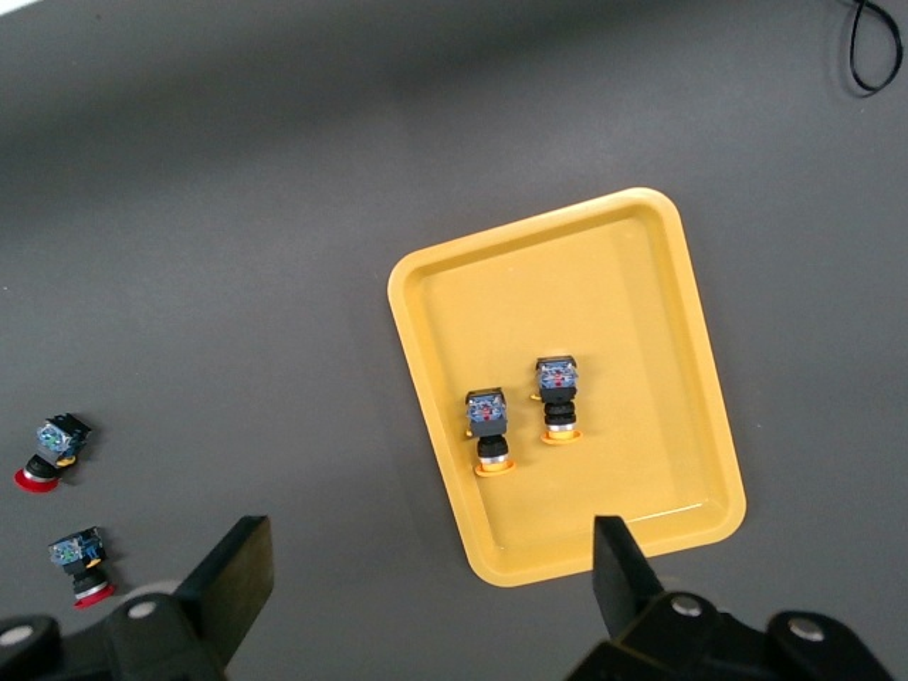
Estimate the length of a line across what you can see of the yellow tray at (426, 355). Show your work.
Actual size: about 26.5 cm
Edge pixels: (429, 435), (713, 354)
Size in the image = sqrt((713 - 429)^2 + (435 - 354)^2) = 295 px
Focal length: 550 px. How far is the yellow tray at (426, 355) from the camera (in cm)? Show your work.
Distance = focal length * actual size / size in the image = 550 * 26.5 / 295 = 49.4 cm
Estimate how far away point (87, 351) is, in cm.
56.9
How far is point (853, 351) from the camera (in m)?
0.497
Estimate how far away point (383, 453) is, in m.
0.556
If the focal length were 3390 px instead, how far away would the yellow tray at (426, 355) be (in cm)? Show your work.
Distance = focal length * actual size / size in the image = 3390 * 26.5 / 295 = 304.5 cm
